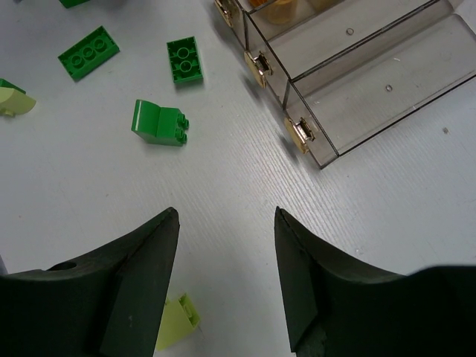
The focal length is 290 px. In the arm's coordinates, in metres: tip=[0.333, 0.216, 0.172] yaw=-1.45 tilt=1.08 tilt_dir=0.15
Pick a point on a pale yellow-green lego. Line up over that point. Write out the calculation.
Pale yellow-green lego: at (15, 102)
Where the gripper would land: (239, 227)
Error right in the picture ≈ -0.249 m
Error up in the picture ≈ 0.135 m
Picture right, in the arm's axes = (cos(yaw), sin(yaw)) = (cos(-1.45), sin(-1.45)) = (0.121, -0.993)
Picture up, in the arm's axes = (-sin(yaw), cos(yaw)) = (0.993, 0.121)
Move = error right × picture right + error up × picture up = -0.249 × (0.121, -0.993) + 0.135 × (0.993, 0.121) = (0.104, 0.264) m
Goal = tip + move = (0.333, 0.216) + (0.104, 0.264) = (0.437, 0.480) m
Length of the move = √(0.104² + 0.264²) = 0.284 m
Lined up before the move (within 0.02 m)? 0.284 ≥ 0.02, so no
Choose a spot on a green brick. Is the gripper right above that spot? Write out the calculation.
Green brick: at (97, 47)
Where the gripper would land: (239, 227)
Error right in the picture ≈ -0.165 m
Error up in the picture ≈ 0.202 m
Picture right, in the arm's axes = (cos(yaw), sin(yaw)) = (cos(-1.45), sin(-1.45)) = (0.121, -0.993)
Picture up, in the arm's axes = (-sin(yaw), cos(yaw)) = (0.993, 0.121)
Move = error right × picture right + error up × picture up = -0.165 × (0.121, -0.993) + 0.202 × (0.993, 0.121) = (0.181, 0.188) m
Goal = tip + move = (0.333, 0.216) + (0.181, 0.188) = (0.514, 0.404) m
Length of the move = √(0.181² + 0.188²) = 0.261 m
Lined up (within 0.02 m)? 0.261 ≥ 0.02, so no
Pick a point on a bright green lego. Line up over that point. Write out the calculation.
Bright green lego: at (159, 126)
Where the gripper would land: (239, 227)
Error right in the picture ≈ -0.080 m
Error up in the picture ≈ 0.099 m
Picture right, in the arm's axes = (cos(yaw), sin(yaw)) = (cos(-1.45), sin(-1.45)) = (0.121, -0.993)
Picture up, in the arm's axes = (-sin(yaw), cos(yaw)) = (0.993, 0.121)
Move = error right × picture right + error up × picture up = -0.080 × (0.121, -0.993) + 0.099 × (0.993, 0.121) = (0.089, 0.091) m
Goal = tip + move = (0.333, 0.216) + (0.089, 0.091) = (0.422, 0.307) m
Length of the move = √(0.089² + 0.091²) = 0.127 m
Lined up before the move (within 0.02 m)? 0.127 ≥ 0.02, so no
